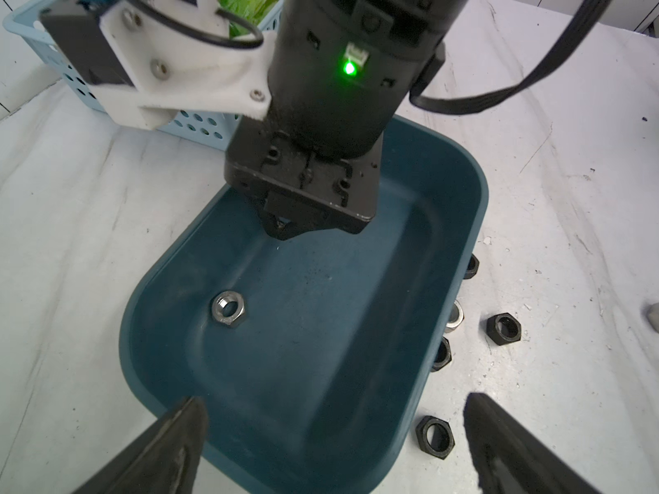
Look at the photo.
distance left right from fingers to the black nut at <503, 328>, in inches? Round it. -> right 6
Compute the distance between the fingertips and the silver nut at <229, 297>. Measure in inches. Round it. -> 5
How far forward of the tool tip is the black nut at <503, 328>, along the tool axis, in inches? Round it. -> 4
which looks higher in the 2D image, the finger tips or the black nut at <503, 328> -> the black nut at <503, 328>
